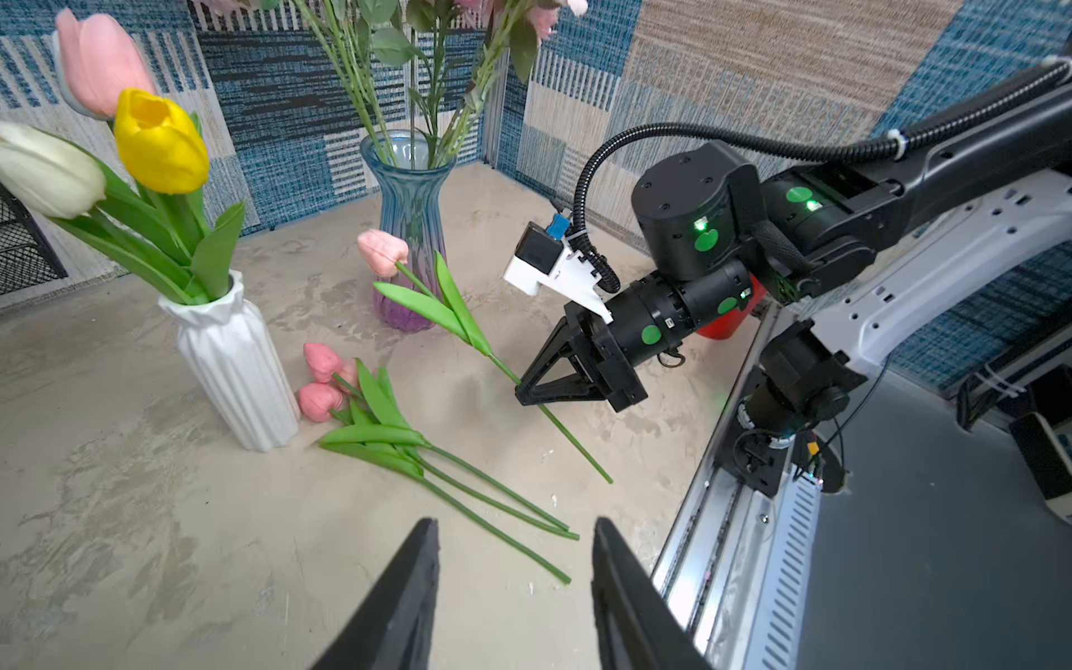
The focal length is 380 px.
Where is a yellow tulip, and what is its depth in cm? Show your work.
Position in the image: (158, 140)
Opposite edges: (153, 190), (170, 101)
Size in the image = sqrt((170 - 153)**2 + (190 - 101)**2) = 91 px
True size ~ 3.9 cm
Distance = focal length * true size / size in the image = 380 * 3.9 / 91 = 16.3 cm
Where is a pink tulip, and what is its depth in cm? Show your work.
Position in the image: (381, 247)
Opposite edges: (369, 230), (395, 263)
Size in the image = sqrt((395 - 369)**2 + (263 - 230)**2) = 42 px
True size ~ 3.8 cm
Distance = focal length * true size / size in the image = 380 * 3.8 / 42 = 34.4 cm
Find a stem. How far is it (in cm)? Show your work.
Position in the image: (452, 501)
Opposite edges: (419, 479), (571, 582)
Size in the image = sqrt((571 - 419)**2 + (582 - 479)**2) = 184 px
True size ~ 17.1 cm
Distance = focal length * true size / size in the image = 380 * 17.1 / 184 = 35.3 cm
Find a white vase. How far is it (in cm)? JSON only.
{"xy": [225, 343], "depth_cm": 28.3}
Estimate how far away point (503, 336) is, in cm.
54.7
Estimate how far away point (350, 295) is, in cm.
55.2
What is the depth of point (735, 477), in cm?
45.2
